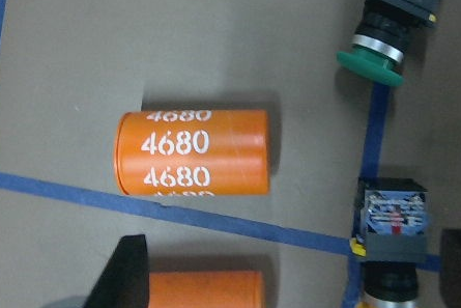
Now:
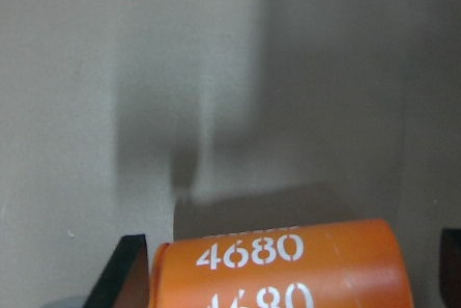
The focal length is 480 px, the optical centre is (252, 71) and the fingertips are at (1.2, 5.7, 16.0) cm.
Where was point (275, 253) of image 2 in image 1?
[193, 116]
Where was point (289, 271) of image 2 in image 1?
[199, 125]
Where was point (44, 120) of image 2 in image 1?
[68, 33]
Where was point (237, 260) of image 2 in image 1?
[170, 118]
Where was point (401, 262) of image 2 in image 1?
[267, 132]
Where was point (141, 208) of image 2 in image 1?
[121, 95]
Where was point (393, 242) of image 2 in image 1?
[266, 120]
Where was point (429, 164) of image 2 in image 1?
[307, 85]
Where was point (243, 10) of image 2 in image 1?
out of view
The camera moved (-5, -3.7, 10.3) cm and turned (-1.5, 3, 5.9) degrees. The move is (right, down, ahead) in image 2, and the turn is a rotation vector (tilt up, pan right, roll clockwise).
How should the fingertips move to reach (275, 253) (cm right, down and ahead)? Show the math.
In image 1: (193, 116)
Lens distortion: small
Without the rotation = (193, 116) rotated by (1.5, -3, -5.9) degrees = (172, 111)
Shift in y = 111 - 253 = -142 px
Pixels from centre = 111 - 71 = 40 px
Depth = (focal length · move down - pixels from centre · move ahead) / shift = (480 · (-3.7) - 40 · 10.3) / (-142) = (-1776 - 412) / (-142) = -2188 / (-142) = 15.4 cm
Right of the camera = (x - centre x) · depth / focal length = (275 - 252) · 15.4 / 480 = 0.7 cm
Down from the camera = (y - centre y) · depth / focal length = (253 - 71) · 15.4 / 480 = 5.8 cm
Offset = (right, down, depth) - fingertips = (0.7, 5.8, 15.4) - (1.2, 5.7, 16.0) = (-0.5, 0.1, -0.6) cm
If I closed now, would that point be between the fingertips? yes
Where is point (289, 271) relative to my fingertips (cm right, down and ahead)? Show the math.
In image 1: (199, 125)
Lens distortion: small
Without the rotation = (199, 125) rotated by (1.5, -3, -5.9) degrees = (179, 119)
Shift in y = 119 - 271 = -152 px
Pixels from centre = 119 - 71 = 48 px
Depth = (focal length · move down - pixels from centre · move ahead) / shift = (480 · (-3.7) - 48 · 10.3) / (-152) = (-1776 - 494.4) / (-152) = -2270.4 / (-152) = 14.9 cm
Right of the camera = (x - centre x) · depth / focal length = (289 - 252) · 14.9 / 480 = 1.1 cm
Down from the camera = (y - centre y) · depth / focal length = (271 - 71) · 14.9 / 480 = 6.2 cm
Offset = (right, down, depth) - fingertips = (1.1, 6.2, 14.9) - (1.2, 5.7, 16.0) = (-0.1, 0.5, -1.1) cm
If I closed now, would that point be between the fingertips? yes
